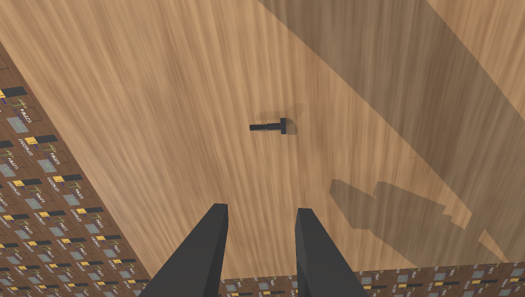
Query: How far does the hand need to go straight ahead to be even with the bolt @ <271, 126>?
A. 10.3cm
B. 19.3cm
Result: A
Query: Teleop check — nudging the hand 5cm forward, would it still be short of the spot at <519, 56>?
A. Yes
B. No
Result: A
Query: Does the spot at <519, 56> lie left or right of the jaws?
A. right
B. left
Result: A
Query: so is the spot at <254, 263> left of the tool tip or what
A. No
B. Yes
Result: B
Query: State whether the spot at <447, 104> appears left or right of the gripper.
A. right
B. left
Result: A
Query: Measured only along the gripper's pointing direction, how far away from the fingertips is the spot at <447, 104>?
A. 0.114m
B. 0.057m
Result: A
